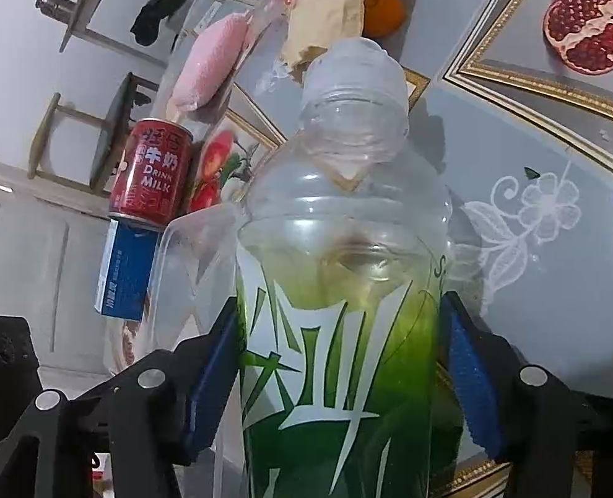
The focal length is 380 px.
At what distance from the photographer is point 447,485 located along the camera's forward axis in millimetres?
111

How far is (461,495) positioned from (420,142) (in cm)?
14.2

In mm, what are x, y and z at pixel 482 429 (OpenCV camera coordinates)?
(39, 43, 74)

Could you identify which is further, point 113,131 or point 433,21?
point 113,131

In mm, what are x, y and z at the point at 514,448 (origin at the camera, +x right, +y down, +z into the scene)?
(41, 42, 62)

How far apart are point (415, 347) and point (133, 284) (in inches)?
12.73

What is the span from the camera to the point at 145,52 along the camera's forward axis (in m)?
1.220

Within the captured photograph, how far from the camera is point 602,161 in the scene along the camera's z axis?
90 mm

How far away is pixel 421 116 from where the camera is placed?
15.4 centimetres

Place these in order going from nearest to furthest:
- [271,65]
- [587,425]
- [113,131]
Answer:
1. [587,425]
2. [271,65]
3. [113,131]

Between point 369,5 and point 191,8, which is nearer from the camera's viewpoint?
point 369,5

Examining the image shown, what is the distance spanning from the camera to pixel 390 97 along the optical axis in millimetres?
120

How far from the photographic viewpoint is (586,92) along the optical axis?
95 mm

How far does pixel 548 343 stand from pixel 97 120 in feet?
5.984

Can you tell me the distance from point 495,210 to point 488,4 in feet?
0.324

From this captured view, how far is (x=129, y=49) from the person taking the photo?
3.619 feet

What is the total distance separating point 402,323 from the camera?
97 mm

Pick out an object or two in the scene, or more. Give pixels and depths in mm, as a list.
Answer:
- green-labelled plastic bottle [344,297]: 95 mm
- red can [150,178]: 295 mm
